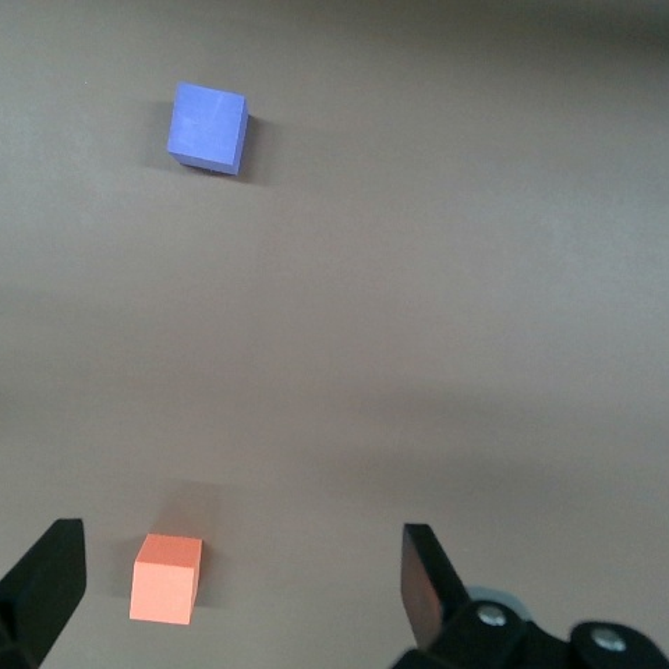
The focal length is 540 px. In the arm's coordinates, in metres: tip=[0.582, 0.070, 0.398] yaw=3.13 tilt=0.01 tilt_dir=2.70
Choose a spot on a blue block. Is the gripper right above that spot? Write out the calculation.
Blue block: at (211, 117)
Spot straight below the gripper: (264, 347)
Gap right in the image: about -0.042 m
Gap up in the image: about 0.214 m
Image right, in the arm's axes = (cos(yaw), sin(yaw)) = (cos(3.13), sin(3.13)) = (-1.000, 0.012)
Image up, in the arm's axes = (-sin(yaw), cos(yaw)) = (-0.012, -1.000)
Move = gap right * image right + gap up * image up = -0.042 * (-1.000, 0.012) + 0.214 * (-0.012, -1.000) = (0.039, -0.215) m
Target = tip + move = (0.582, 0.070) + (0.039, -0.215) = (0.621, -0.145) m
Length of the move = sqrt(0.039^2 + (-0.215)^2) = 0.219 m
Lined up (within 0.02 m)? 0.219 >= 0.02, so no
